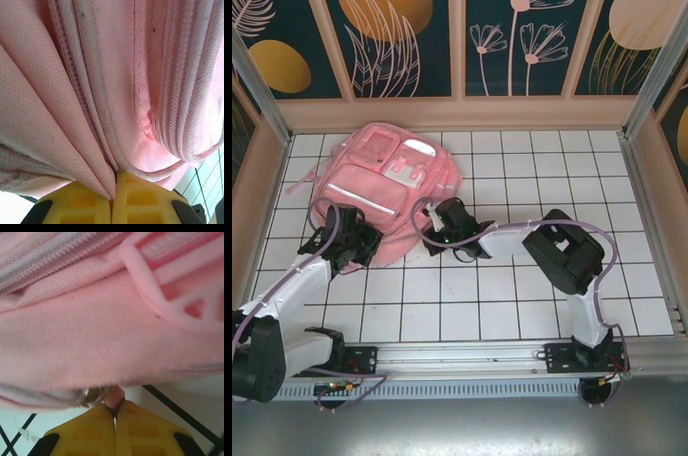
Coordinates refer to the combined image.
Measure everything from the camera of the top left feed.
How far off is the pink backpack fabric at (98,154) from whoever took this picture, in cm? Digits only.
7.0
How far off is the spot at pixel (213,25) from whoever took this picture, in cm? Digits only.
6.6
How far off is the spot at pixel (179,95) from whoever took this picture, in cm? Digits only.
8.1
